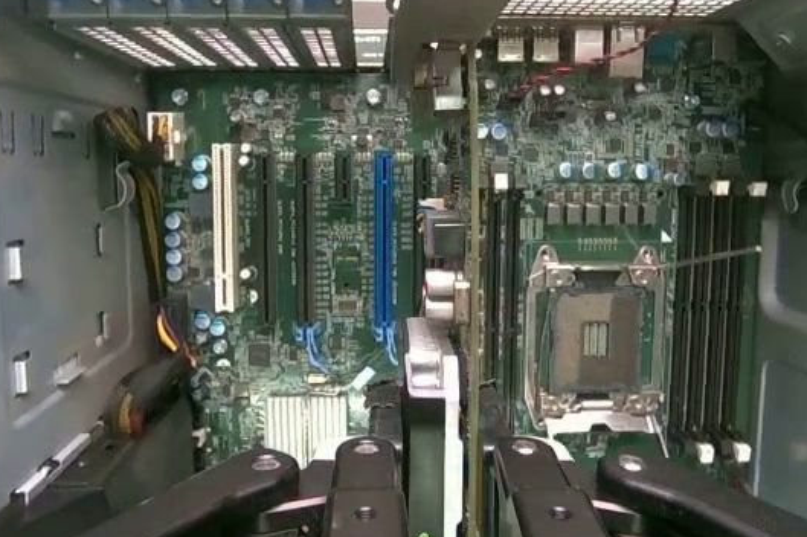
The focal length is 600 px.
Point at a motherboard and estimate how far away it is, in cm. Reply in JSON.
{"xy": [318, 232], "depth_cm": 31.7}
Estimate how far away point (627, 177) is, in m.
0.321
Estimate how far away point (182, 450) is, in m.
0.287
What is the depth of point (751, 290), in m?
0.329
